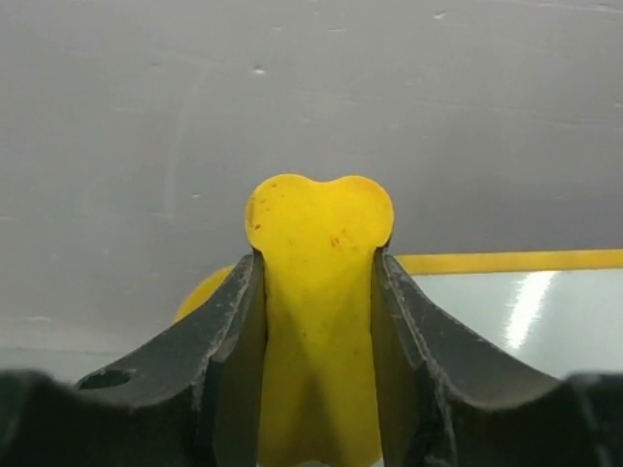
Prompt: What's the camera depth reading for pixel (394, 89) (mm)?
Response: That's 250 millimetres.

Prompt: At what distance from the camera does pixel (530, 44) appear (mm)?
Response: Somewhere near 234 millimetres.

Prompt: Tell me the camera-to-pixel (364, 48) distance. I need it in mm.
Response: Maybe 237 millimetres.

